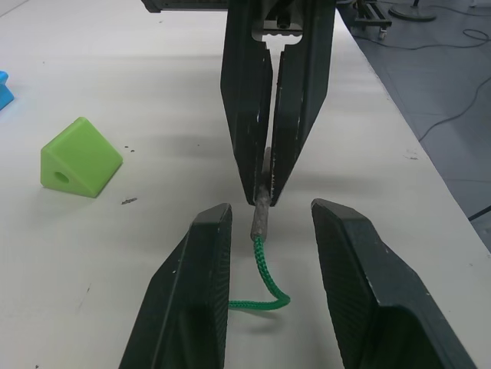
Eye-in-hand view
[request] How wide is the lime green block at pixel 79,161, so I know how far to open the claw?
[reply] About 37 mm across.
[request] Depth of the lime green block at pixel 79,161 from the viewer?
[reply] Close to 146 mm.
